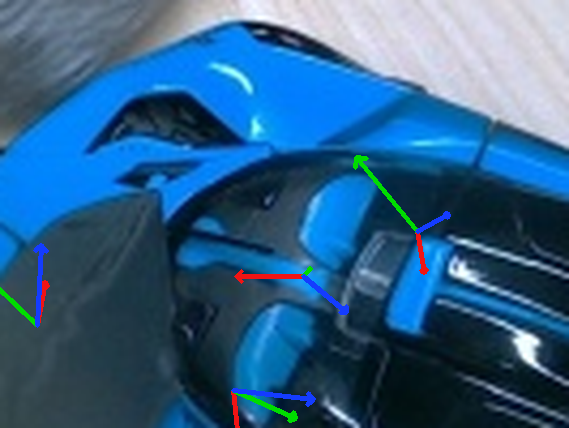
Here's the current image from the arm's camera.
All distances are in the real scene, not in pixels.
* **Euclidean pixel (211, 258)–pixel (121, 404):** 1 in
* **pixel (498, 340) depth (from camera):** 4 in
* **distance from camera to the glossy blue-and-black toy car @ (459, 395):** 4 in
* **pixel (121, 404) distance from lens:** 3 in
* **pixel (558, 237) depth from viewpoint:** 4 in
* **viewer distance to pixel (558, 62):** 6 in
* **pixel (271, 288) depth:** 4 in
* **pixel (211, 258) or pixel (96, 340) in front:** Pixel (96, 340)
